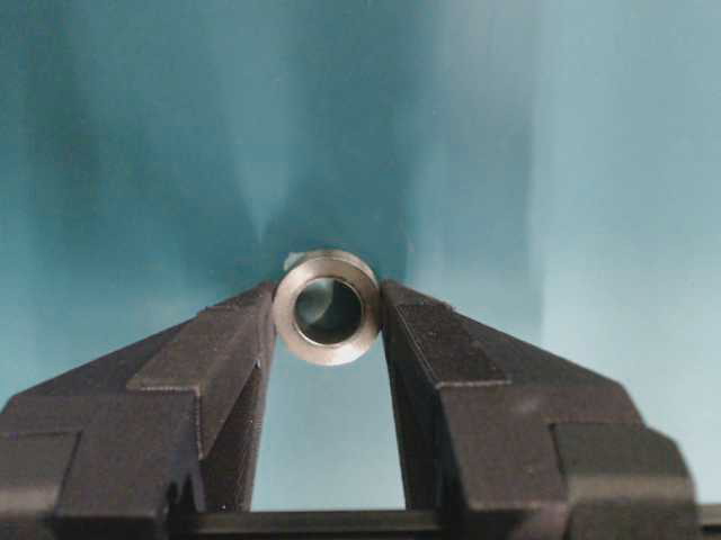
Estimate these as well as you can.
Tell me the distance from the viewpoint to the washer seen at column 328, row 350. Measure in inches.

6.4 in

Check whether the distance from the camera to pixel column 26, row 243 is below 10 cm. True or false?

False

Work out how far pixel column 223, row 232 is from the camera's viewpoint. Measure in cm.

14.8 cm

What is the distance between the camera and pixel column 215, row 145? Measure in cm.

14.5 cm

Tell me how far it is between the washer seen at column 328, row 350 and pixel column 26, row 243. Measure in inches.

2.7 in

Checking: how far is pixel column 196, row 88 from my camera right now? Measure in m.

0.144 m

